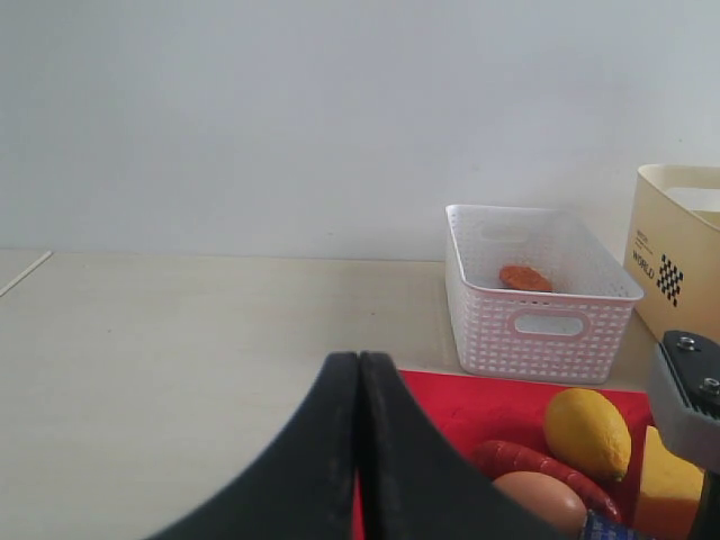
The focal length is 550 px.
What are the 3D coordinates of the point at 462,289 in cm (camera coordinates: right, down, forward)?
(9.0, 3.8, 47.3)

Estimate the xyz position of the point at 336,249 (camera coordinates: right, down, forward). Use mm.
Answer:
(-27, 5, 715)

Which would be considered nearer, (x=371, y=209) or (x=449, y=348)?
(x=449, y=348)

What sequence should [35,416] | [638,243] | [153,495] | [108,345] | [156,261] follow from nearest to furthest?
[153,495] → [35,416] → [108,345] → [638,243] → [156,261]

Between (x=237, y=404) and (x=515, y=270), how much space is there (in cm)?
34.1

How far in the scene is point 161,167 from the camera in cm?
67.3

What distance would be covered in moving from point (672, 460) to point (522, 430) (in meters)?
0.105

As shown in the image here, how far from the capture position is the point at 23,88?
63.4 centimetres

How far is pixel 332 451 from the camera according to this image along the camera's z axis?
0.254 feet

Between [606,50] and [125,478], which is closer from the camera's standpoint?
[125,478]

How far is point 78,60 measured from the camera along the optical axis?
2.038 ft

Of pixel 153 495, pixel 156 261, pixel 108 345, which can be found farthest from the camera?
pixel 156 261

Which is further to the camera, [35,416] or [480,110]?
[480,110]

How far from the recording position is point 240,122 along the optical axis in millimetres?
648

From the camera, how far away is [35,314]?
1.870ft

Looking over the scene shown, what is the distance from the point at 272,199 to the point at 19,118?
302mm

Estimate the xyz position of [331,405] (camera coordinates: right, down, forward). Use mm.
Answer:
(-4, 26, 91)

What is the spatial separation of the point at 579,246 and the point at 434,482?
58.5 centimetres

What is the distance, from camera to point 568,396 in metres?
0.402

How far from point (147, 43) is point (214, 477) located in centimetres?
46.4

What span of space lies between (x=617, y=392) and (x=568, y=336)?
0.064m

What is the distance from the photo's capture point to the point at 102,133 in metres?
0.656

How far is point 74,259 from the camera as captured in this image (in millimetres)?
692
